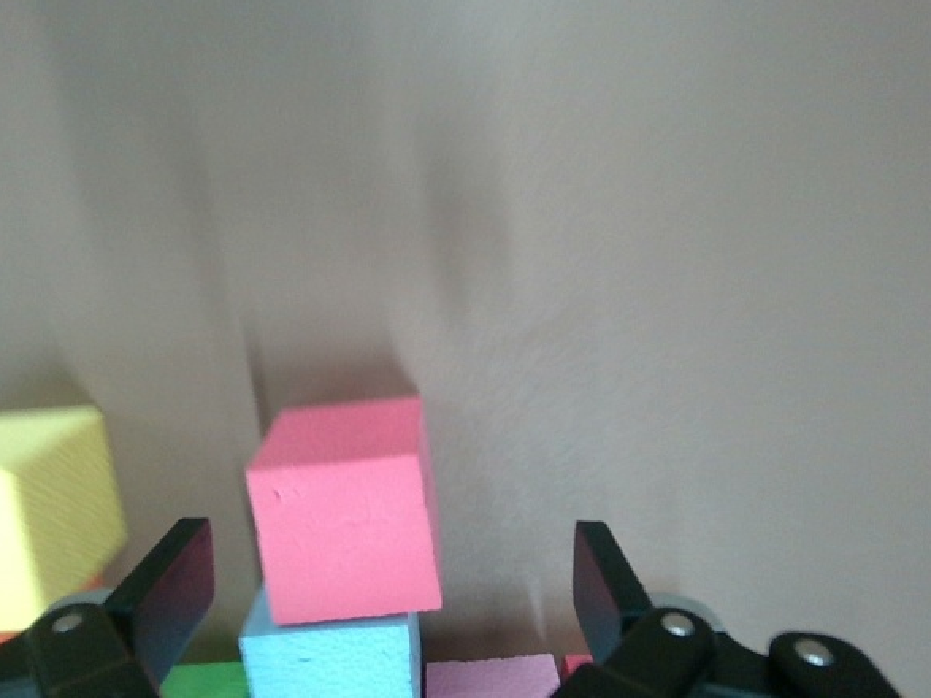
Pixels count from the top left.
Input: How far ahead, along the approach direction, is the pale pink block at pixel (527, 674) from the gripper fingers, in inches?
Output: 4.2 in
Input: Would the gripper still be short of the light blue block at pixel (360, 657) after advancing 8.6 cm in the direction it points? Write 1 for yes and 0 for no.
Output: 0
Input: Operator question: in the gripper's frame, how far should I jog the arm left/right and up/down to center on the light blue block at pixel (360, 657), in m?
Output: 0.015 m to the left / 0.061 m down
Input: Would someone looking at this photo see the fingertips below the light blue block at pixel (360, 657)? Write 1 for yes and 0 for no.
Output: 0
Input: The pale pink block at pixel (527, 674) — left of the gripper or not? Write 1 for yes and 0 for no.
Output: 0
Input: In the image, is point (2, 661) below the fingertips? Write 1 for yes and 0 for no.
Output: 1
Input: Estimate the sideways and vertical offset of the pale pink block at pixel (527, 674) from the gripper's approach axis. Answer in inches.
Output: 2.1 in to the right / 4.3 in down
